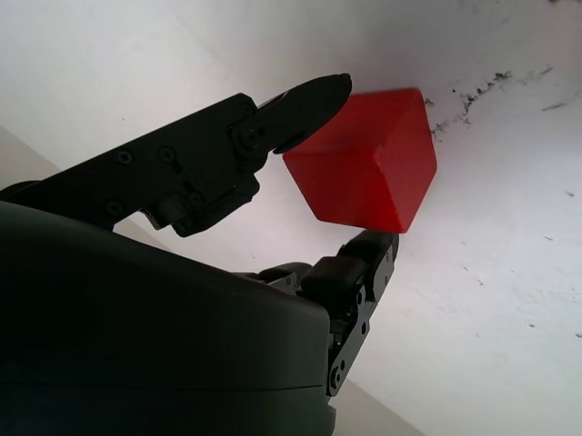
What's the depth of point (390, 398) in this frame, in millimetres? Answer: From the viewpoint of this photo, point (390, 398) is 657 millimetres away.
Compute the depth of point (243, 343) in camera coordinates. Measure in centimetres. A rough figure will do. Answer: The depth of point (243, 343) is 7 centimetres.
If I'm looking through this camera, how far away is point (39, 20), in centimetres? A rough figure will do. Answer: From the lens, point (39, 20) is about 29 centimetres away.
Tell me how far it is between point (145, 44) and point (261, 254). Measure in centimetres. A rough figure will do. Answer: The Euclidean distance from point (145, 44) to point (261, 254) measures 26 centimetres.
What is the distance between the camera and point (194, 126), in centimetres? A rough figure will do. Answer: In this image, the depth of point (194, 126) is roughly 9 centimetres.
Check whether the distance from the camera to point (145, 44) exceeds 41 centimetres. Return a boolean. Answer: false
